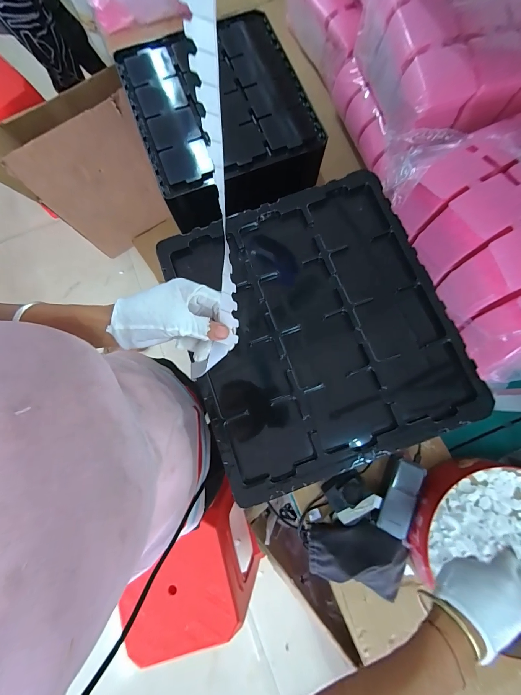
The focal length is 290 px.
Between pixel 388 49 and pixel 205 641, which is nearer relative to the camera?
pixel 388 49

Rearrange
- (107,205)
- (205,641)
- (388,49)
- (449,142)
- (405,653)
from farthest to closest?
(107,205) > (205,641) > (388,49) > (449,142) > (405,653)

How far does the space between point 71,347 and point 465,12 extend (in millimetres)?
749

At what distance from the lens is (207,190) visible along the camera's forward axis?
545mm

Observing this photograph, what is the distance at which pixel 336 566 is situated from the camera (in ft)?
1.68

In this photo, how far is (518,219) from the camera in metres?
0.38

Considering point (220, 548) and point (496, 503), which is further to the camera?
point (220, 548)

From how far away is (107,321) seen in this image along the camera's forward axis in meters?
0.30

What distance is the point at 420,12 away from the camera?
45.4 cm

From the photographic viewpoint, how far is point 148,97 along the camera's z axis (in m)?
0.58

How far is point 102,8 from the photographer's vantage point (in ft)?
2.38

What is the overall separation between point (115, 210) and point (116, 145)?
0.33m

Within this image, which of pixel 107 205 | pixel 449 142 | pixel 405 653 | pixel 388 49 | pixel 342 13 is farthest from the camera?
pixel 107 205

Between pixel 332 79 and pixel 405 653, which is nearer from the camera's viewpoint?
pixel 405 653

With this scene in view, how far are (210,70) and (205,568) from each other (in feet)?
3.27

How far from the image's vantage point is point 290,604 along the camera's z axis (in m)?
1.37

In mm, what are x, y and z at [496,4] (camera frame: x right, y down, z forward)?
(377, -550, 440)

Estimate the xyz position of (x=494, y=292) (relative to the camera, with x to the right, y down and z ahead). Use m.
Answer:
(0.338, -0.081, 0.417)

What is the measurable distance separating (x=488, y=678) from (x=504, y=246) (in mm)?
715

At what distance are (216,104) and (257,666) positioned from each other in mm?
1681

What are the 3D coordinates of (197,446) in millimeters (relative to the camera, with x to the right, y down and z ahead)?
(-95, 145, 436)

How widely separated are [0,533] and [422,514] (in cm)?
58.6

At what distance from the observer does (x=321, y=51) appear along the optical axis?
68.0 centimetres
